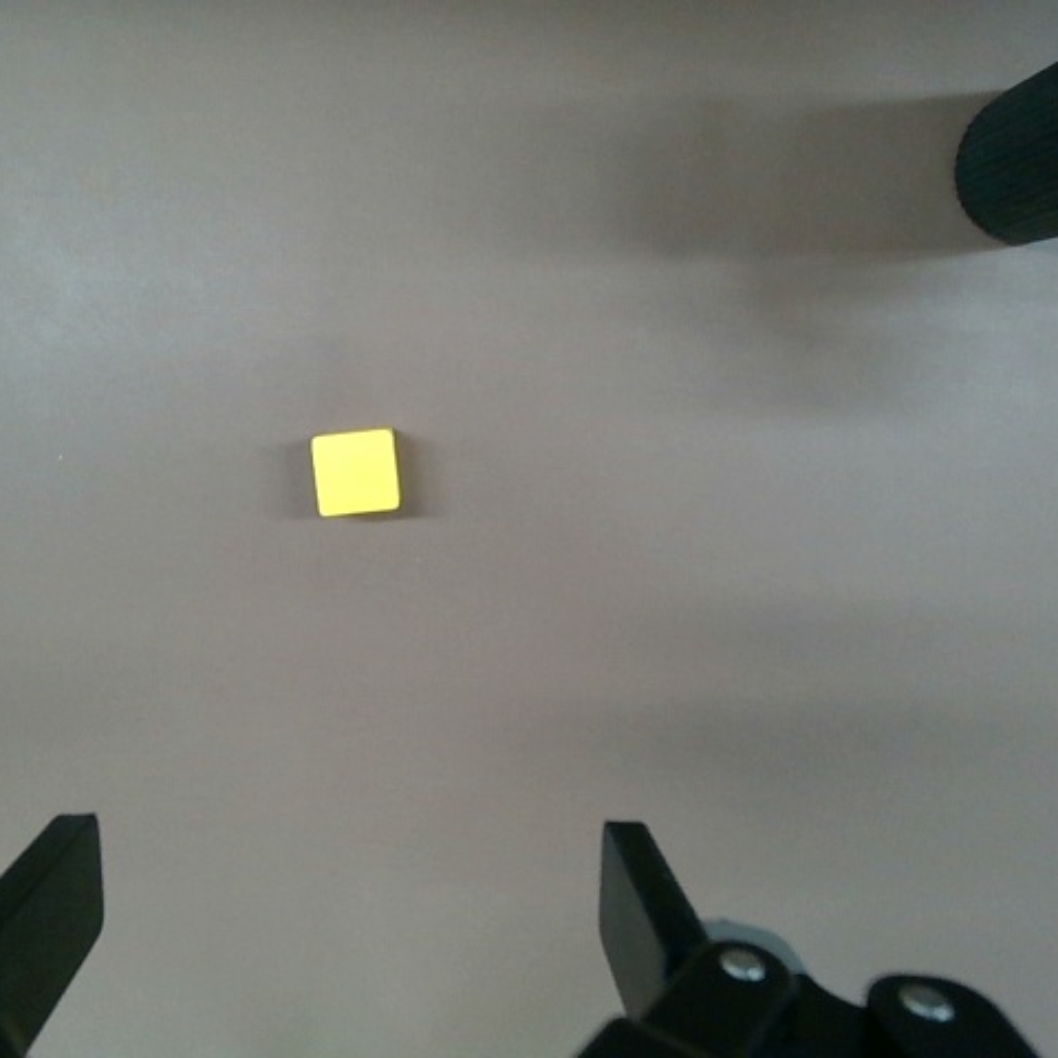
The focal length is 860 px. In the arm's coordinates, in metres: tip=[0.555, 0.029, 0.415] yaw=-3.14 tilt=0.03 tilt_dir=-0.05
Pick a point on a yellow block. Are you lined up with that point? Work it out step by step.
Yellow block: at (353, 470)
Where the gripper would land: (411, 550)
Offset right in the picture ≈ -0.034 m
Offset up in the picture ≈ 0.056 m
Picture right, in the arm's axes = (cos(yaw), sin(yaw)) = (cos(-3.14), sin(-3.14)) = (-1.000, -0.002)
Picture up, in the arm's axes = (-sin(yaw), cos(yaw)) = (0.002, -1.000)
Move = offset right × picture right + offset up × picture up = -0.034 × (-1.000, -0.002) + 0.056 × (0.002, -1.000) = (0.034, -0.056) m
Goal = tip + move = (0.555, 0.029) + (0.034, -0.056) = (0.589, -0.027) m
Distance to move = √(0.034² + (-0.056)²) = 0.066 m
Lined up (within 0.02 m)? 0.066 ≥ 0.02, so no
